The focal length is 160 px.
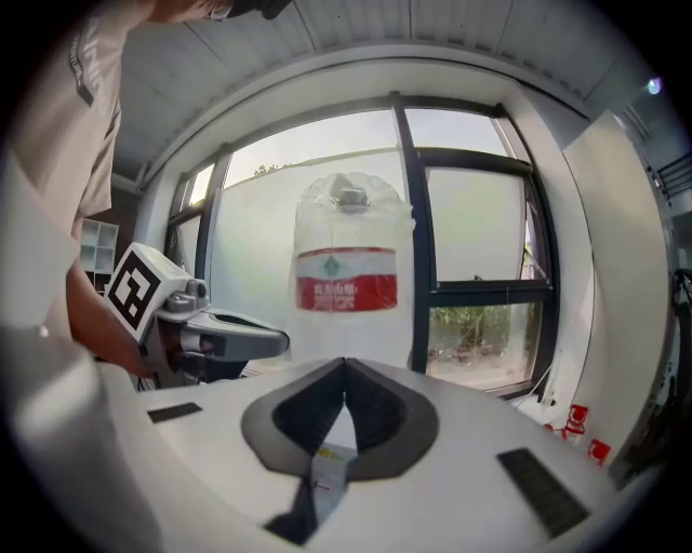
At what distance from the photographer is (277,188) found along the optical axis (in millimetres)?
1057

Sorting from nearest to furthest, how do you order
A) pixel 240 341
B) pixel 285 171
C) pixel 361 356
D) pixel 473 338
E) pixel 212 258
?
pixel 240 341, pixel 361 356, pixel 473 338, pixel 285 171, pixel 212 258

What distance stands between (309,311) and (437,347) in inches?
37.05

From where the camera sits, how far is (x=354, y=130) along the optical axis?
948mm

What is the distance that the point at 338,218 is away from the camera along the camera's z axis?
10.08 inches

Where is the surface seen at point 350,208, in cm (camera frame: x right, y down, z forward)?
(0.6, -11.2, 25.6)

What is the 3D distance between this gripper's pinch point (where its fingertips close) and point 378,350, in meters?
0.155

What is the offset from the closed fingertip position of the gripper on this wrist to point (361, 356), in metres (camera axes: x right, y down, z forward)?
(0.029, 0.071, 0.130)

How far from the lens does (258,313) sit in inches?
41.41

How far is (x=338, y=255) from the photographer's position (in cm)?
24.5

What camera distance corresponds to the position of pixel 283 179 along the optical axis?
104.8 centimetres

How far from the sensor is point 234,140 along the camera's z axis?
3.781 ft

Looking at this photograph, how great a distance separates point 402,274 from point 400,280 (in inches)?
0.50

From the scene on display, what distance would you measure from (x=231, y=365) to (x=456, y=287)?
891mm

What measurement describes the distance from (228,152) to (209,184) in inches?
16.59

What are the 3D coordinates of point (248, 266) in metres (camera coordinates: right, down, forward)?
(-0.728, -0.078, 1.086)

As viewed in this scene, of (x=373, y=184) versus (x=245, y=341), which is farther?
(x=373, y=184)

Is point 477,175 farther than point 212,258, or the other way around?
point 212,258

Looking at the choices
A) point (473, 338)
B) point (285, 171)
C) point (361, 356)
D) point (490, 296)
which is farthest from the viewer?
point (285, 171)

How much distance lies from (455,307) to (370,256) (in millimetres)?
736

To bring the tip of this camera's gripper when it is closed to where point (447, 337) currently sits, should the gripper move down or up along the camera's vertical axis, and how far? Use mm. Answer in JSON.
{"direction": "down", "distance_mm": 315}

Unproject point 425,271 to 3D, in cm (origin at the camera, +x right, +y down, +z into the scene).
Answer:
(38.4, -2.6, 75.6)

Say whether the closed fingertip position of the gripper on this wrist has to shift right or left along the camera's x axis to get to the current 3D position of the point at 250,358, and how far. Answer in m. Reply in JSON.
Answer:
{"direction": "left", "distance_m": 0.089}

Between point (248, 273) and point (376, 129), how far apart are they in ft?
4.599

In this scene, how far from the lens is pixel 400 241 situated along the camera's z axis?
275mm

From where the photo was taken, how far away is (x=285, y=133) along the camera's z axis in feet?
3.568

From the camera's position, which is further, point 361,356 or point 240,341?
point 361,356
